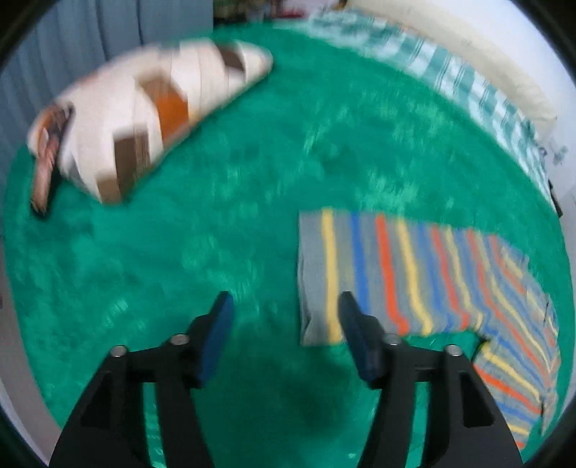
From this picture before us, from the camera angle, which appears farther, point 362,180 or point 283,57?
point 283,57

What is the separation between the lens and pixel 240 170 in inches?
7.81

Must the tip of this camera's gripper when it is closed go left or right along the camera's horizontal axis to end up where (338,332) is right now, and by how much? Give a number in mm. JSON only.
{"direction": "right", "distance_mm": 37}

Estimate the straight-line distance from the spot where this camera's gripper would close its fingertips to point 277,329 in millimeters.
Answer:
30

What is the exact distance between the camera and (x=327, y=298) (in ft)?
0.491

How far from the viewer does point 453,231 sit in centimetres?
20.2

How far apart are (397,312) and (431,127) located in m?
0.377

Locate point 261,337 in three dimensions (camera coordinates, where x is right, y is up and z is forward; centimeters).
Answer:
(-1.7, -6.8, 13.7)

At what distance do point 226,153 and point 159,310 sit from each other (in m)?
0.158

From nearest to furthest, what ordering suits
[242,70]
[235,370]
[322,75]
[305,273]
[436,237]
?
[235,370], [305,273], [436,237], [242,70], [322,75]

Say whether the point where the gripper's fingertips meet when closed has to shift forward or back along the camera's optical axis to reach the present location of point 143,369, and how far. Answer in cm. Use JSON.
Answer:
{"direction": "back", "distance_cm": 7.4}

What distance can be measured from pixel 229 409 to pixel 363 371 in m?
0.101

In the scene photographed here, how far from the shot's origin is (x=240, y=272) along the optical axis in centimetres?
15.6

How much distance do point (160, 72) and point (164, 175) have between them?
13.4 cm

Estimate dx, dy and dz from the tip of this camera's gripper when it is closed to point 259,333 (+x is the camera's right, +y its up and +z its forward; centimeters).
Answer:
(-1.7, -3.0, 0.8)

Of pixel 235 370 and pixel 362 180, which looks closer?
pixel 235 370

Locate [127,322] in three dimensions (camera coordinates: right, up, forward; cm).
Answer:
(-11.5, -6.2, 12.2)

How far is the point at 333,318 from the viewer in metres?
0.144

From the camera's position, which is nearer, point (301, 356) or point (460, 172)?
point (301, 356)

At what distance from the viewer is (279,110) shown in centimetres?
25.5

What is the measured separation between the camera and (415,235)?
0.188m

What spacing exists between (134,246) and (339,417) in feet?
0.668

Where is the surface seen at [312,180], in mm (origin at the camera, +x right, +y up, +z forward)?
(25, 53, 204)

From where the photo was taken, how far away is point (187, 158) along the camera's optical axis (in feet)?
0.645

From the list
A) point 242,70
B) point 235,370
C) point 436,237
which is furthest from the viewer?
point 242,70

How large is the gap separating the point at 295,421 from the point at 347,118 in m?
0.342

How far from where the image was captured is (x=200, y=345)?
71 mm
